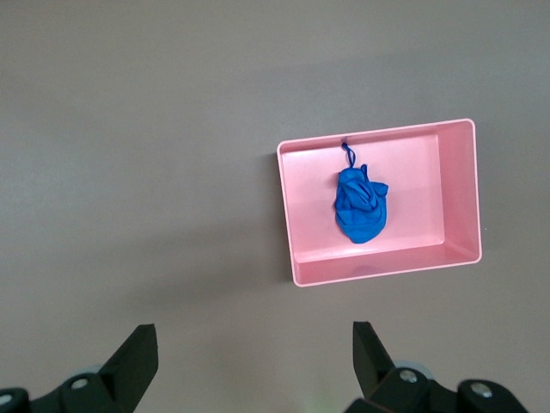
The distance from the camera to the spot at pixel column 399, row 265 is 23.1 inches.
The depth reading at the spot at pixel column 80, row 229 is 24.7 inches.
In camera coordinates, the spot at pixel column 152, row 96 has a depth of 23.5 inches.
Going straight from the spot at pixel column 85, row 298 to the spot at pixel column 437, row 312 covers 27.5 inches.
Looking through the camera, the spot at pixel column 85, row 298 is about 25.4 inches away.
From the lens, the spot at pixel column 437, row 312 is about 26.2 inches away.
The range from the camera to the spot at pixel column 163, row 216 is 24.7 inches.
